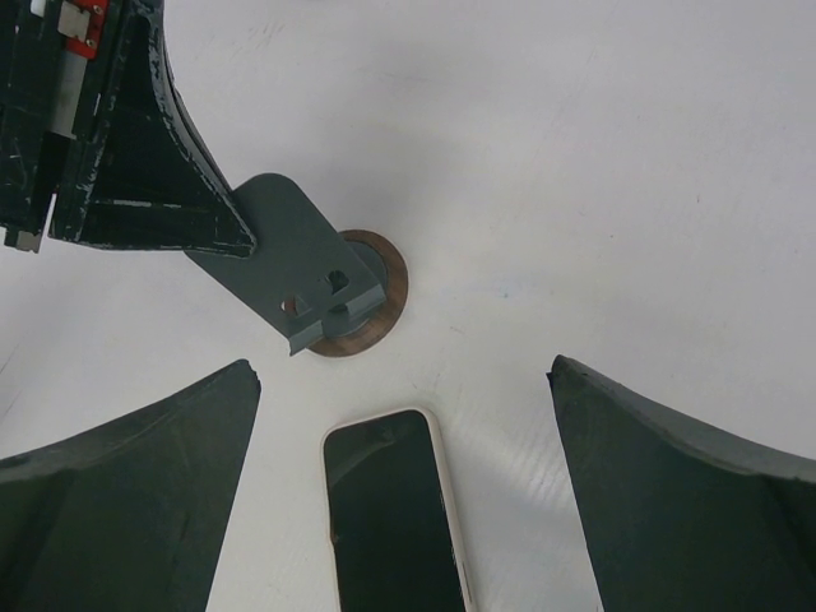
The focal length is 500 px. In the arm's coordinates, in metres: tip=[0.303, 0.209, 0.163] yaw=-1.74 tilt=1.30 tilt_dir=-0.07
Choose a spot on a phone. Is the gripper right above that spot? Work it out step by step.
Phone: at (395, 536)
Going straight down, the gripper lands at: (500, 442)
Offset right in the image ≈ -0.060 m
Offset up in the image ≈ -0.049 m
Image right, in the arm's axes = (cos(yaw), sin(yaw)) = (cos(-1.74), sin(-1.74)) = (-0.168, -0.986)
Image up, in the arm's axes = (-sin(yaw), cos(yaw)) = (0.986, -0.168)
Move = offset right · image right + offset up · image up = -0.060 · (-0.168, -0.986) + (-0.049) · (0.986, -0.168) = (-0.038, 0.067) m
New position = tip + move = (0.303, 0.209) + (-0.038, 0.067) = (0.265, 0.276) m
Length of the move = √((-0.038)² + 0.067²) = 0.077 m
Lined up (within 0.02 m)? 0.077 ≥ 0.02, so no
